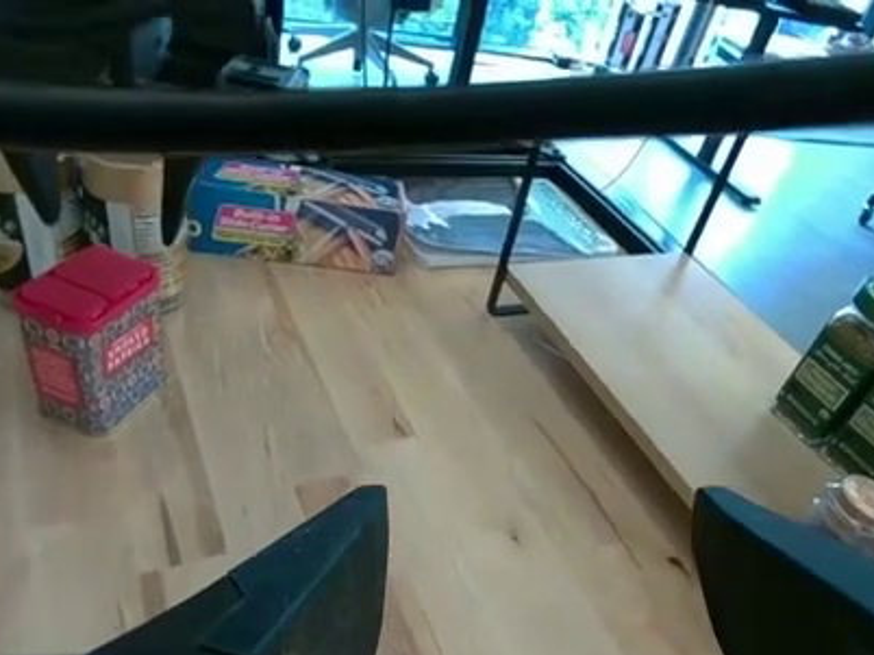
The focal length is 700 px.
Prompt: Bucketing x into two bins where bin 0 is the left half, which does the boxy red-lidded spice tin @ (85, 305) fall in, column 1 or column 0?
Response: Column 0

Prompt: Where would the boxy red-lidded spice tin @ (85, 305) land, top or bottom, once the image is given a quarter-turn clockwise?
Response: Top

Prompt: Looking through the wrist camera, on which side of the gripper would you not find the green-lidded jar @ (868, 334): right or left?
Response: Left

